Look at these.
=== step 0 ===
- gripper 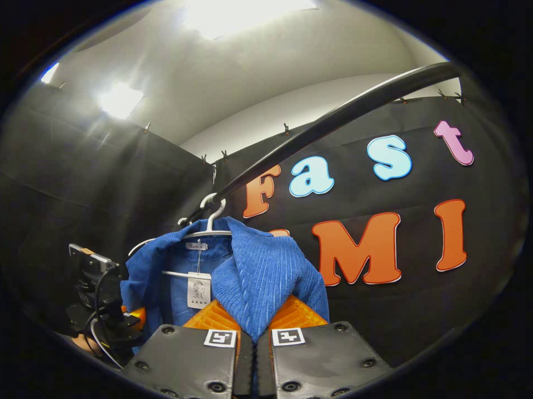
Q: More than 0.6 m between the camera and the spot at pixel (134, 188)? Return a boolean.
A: true
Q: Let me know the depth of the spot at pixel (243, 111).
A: 2.329 m
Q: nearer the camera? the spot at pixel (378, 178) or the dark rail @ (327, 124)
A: the dark rail @ (327, 124)
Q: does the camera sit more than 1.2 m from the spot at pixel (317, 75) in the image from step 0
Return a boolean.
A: true
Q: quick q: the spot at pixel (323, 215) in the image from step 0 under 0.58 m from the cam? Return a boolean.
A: false
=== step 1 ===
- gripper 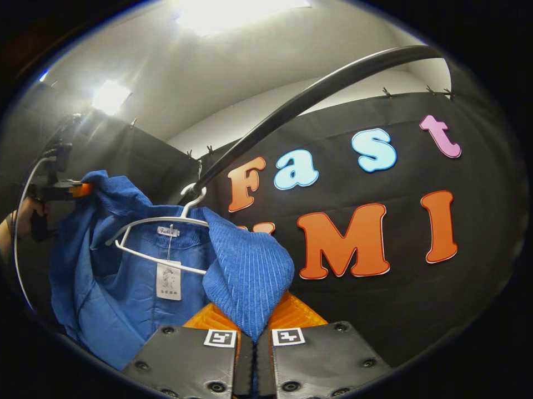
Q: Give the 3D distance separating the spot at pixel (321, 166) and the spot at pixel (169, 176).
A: 0.983 m
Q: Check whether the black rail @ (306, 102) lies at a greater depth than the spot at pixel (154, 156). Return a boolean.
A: false
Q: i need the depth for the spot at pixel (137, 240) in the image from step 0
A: 0.776 m
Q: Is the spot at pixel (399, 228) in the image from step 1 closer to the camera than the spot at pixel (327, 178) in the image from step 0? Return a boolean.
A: true
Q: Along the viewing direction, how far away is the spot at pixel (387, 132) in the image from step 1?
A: 0.624 m
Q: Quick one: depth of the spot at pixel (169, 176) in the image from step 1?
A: 1.094 m
